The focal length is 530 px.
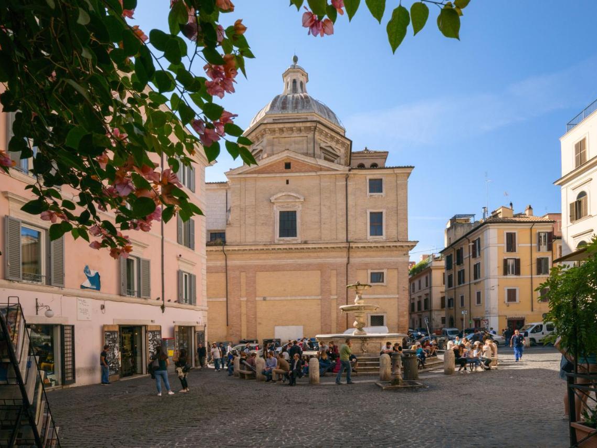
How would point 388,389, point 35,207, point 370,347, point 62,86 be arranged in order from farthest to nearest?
point 370,347
point 388,389
point 35,207
point 62,86

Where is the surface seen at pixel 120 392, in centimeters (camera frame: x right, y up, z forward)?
(-546, -515, 1630)

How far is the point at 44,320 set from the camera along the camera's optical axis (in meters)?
15.7

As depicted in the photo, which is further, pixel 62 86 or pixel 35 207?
pixel 35 207

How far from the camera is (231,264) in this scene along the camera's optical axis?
42.9m

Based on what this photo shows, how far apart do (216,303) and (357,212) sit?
13.5m

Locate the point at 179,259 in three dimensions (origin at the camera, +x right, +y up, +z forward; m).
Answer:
(-5.90, -1.77, 26.26)

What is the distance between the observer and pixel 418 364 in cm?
2168

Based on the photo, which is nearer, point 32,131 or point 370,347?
point 32,131

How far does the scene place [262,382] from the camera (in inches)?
774

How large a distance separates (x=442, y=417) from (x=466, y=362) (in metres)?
10.5

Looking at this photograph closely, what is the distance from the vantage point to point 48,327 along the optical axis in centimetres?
1621

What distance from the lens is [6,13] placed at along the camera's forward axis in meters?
3.65

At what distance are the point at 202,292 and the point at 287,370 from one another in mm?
12642

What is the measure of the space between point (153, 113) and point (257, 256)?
127ft

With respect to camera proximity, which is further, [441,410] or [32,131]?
[441,410]

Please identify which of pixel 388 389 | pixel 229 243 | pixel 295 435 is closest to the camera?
pixel 295 435

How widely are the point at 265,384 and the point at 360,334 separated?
6496mm

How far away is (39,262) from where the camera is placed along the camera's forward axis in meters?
16.0

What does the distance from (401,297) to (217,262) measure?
1495cm

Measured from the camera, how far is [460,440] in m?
8.72

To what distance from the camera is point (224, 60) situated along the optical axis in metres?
3.92

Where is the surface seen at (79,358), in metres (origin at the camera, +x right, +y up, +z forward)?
(-7.24, -4.44, 17.57)
